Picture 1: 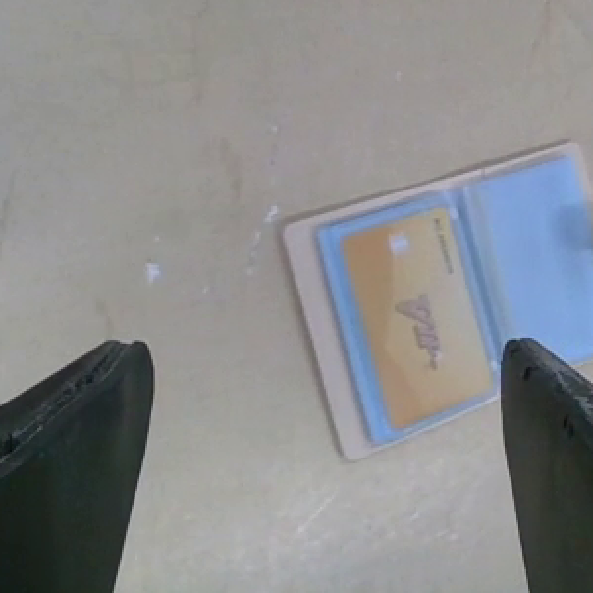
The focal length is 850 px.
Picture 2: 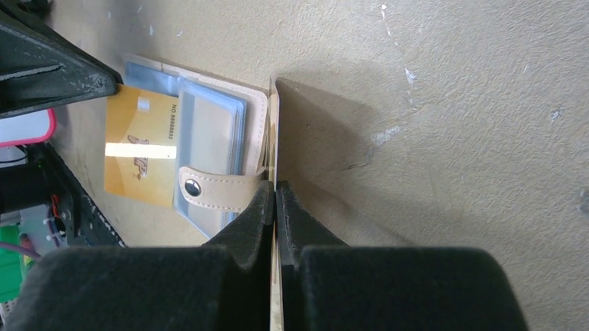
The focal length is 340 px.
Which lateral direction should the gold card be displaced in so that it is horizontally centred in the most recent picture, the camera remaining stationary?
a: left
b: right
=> b: right
